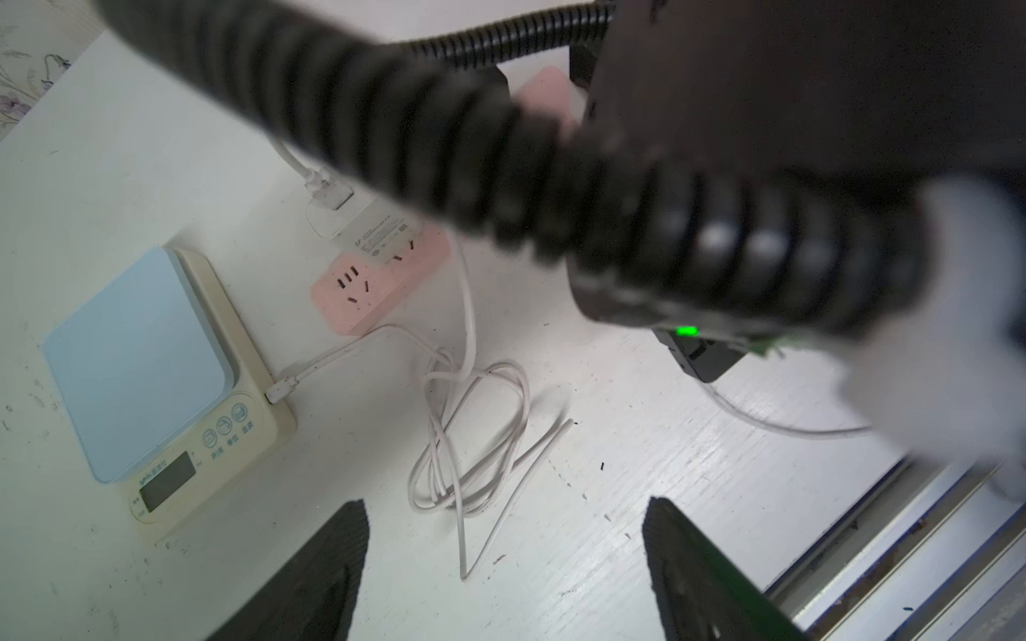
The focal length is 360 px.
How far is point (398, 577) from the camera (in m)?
0.25
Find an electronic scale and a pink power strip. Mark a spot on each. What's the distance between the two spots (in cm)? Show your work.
Electronic scale: pixel (158, 370), depth ≈ 26.1 cm
Pink power strip: pixel (358, 290), depth ≈ 25.1 cm
Gap across the image ≈ 15.9 cm
Depth gap = 26.1 - 25.1 = 1.0 cm
Straight-line distance = sqrt(gap across the image^2 + depth gap^2) = sqrt(15.9^2 + 1.0^2) = 15.9 cm
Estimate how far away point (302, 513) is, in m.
0.27
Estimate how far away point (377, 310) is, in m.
0.26
